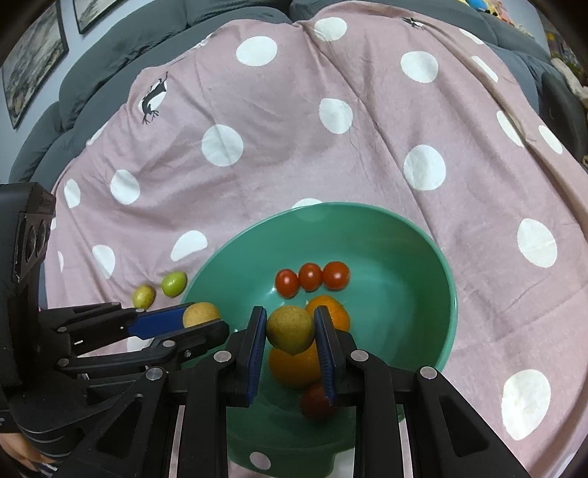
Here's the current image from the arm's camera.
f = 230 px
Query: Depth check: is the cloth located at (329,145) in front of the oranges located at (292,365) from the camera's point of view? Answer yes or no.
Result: No.
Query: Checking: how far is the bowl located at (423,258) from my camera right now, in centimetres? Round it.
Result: 15
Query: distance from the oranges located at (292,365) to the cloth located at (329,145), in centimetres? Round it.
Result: 33
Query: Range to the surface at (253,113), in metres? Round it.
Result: 0.32
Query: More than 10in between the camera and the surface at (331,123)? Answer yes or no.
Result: Yes.
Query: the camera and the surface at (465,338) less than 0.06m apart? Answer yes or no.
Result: No.
